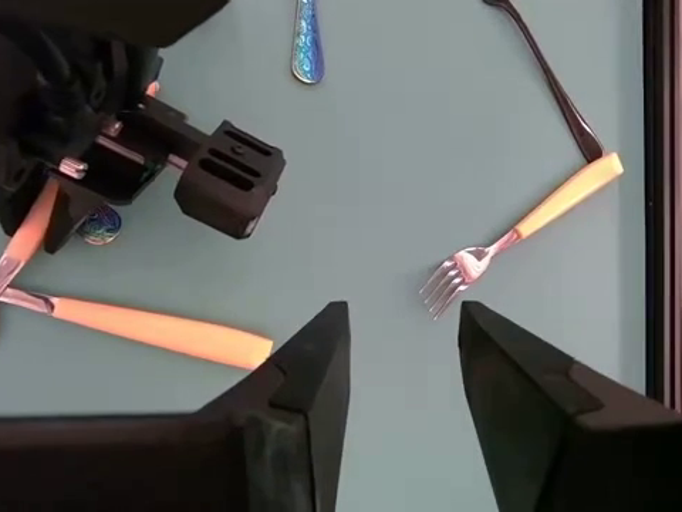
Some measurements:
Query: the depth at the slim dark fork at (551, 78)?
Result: Estimated at 33.6 cm.
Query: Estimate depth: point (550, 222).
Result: The camera is 33.7 cm from point (550, 222).
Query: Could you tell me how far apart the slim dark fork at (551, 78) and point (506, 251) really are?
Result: Around 13.5 cm.
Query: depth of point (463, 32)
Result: 31.4 cm from the camera.
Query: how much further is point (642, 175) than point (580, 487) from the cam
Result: Roughly 30.9 cm.
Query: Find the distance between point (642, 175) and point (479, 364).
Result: Just about 36.5 cm.
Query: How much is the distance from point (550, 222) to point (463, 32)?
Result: Best guess: 15.0 cm.
